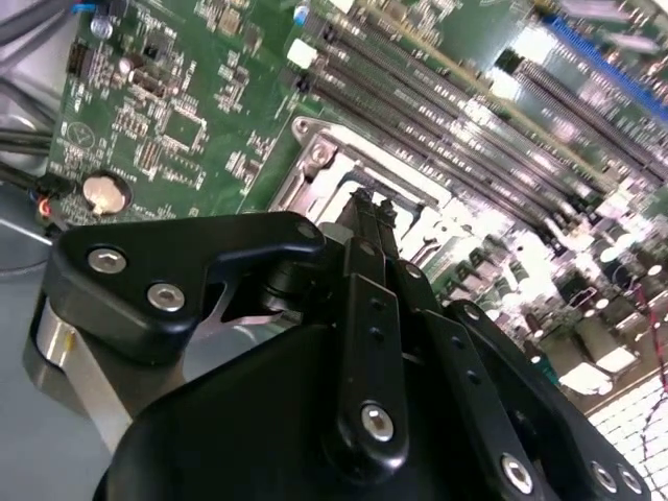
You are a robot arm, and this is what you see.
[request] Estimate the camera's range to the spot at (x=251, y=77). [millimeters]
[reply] About 171 mm.
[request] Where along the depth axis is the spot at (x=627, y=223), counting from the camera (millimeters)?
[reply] Its depth is about 201 mm.
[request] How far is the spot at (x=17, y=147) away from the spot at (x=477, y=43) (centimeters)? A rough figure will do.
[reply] Best guess: 22 cm.
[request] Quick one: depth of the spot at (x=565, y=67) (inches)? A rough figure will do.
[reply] It's about 6 in away.
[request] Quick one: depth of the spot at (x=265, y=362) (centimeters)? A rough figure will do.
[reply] Roughly 7 cm.
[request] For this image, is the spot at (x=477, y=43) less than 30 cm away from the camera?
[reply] Yes.
